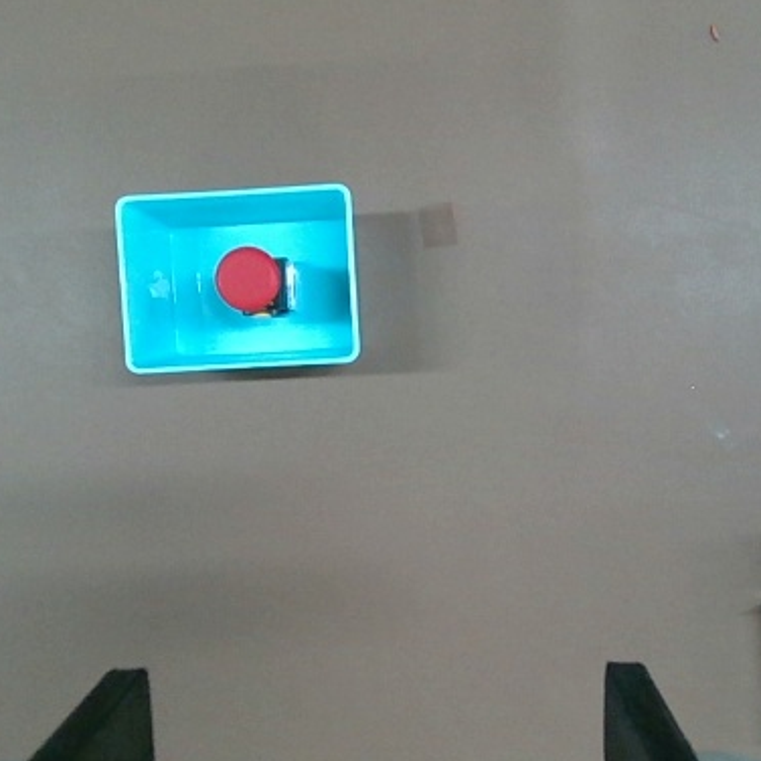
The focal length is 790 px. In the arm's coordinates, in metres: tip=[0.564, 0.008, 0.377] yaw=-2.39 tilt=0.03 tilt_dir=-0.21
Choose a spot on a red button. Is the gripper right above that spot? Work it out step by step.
Red button: at (247, 278)
Where the gripper would land: (428, 445)
Gap right in the image: about -0.103 m
Gap up in the image: about 0.111 m
Image right, in the arm's axes = (cos(yaw), sin(yaw)) = (cos(-2.39), sin(-2.39)) = (-0.731, -0.683)
Image up, in the arm's axes = (-sin(yaw), cos(yaw)) = (0.683, -0.731)
Move = gap right * image right + gap up * image up = -0.103 * (-0.731, -0.683) + 0.111 * (0.683, -0.731) = (0.151, -0.011) m
Goal = tip + move = (0.564, 0.008) + (0.151, -0.011) = (0.715, -0.003) m
Length of the move = sqrt(0.151^2 + (-0.011)^2) = 0.151 m
Lined up (within 0.02 m)? 0.151 >= 0.02, so no
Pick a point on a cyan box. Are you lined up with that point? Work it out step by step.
Cyan box: at (239, 199)
Where the gripper would land: (428, 445)
Gap right in the image: about -0.112 m
Gap up in the image: about 0.162 m
Image right, in the arm's axes = (cos(yaw), sin(yaw)) = (cos(-2.39), sin(-2.39)) = (-0.731, -0.683)
Image up, in the arm's axes = (-sin(yaw), cos(yaw)) = (0.683, -0.731)
Move = gap right * image right + gap up * image up = -0.112 * (-0.731, -0.683) + 0.162 * (0.683, -0.731) = (0.193, -0.042) m
Goal = tip + move = (0.564, 0.008) + (0.193, -0.042) = (0.757, -0.034) m
Length of the move = sqrt(0.193^2 + (-0.042)^2) = 0.198 m
Lined up (within 0.02 m)? 0.198 >= 0.02, so no
